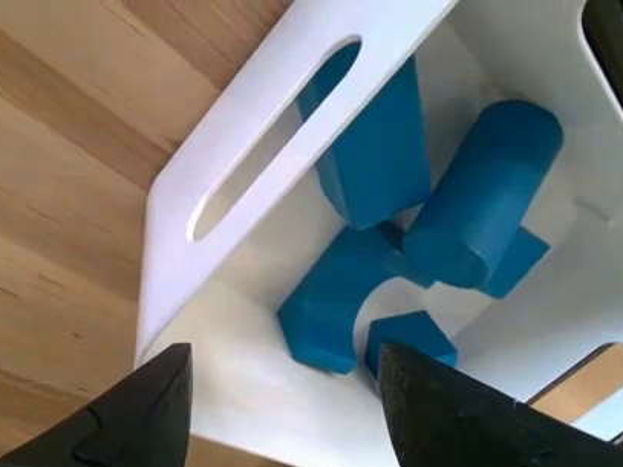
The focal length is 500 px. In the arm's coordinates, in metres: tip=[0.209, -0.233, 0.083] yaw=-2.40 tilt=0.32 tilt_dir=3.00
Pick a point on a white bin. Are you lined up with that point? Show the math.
White bin: at (234, 331)
Where the gripper would land: (221, 191)
Gap right in the image ~ 0.000 m
Gap up in the image ~ -0.046 m
Image right, in the arm's axes = (cos(yaw), sin(yaw)) = (cos(-2.40), sin(-2.40)) = (-0.737, -0.675)
Image up, in the arm's axes = (-sin(yaw), cos(yaw)) = (0.675, -0.737)
Move = gap right * image right + gap up * image up = 0.000 * (-0.737, -0.675) + (-0.046) * (0.675, -0.737) = (-0.031, 0.034) m
Goal = tip + move = (0.209, -0.233) + (-0.031, 0.034) = (0.178, -0.199) m
Distance to move = sqrt((-0.031)**2 + 0.034**2) = 0.046 m
Lined up (within 0.02 m)? 0.046 >= 0.02, so no
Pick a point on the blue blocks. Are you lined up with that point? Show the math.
Blue blocks: at (467, 210)
Where the gripper would land: (221, 191)
Gap right in the image ~ 0.073 m
Gap up in the image ~ 0.005 m, after correcting for the viewing angle (in raw pixels, the point is below the landing spot)
Image right, in the arm's axes = (cos(yaw), sin(yaw)) = (cos(-2.40), sin(-2.40)) = (-0.737, -0.675)
Image up, in the arm's axes = (-sin(yaw), cos(yaw)) = (0.675, -0.737)
Move = gap right * image right + gap up * image up = 0.073 * (-0.737, -0.675) + 0.005 * (0.675, -0.737) = (-0.050, -0.053) m
Goal = tip + move = (0.209, -0.233) + (-0.050, -0.053) = (0.159, -0.286) m
Distance to move = sqrt((-0.050)**2 + (-0.053)**2) = 0.073 m
Lined up (within 0.02 m)? 0.073 >= 0.02, so no
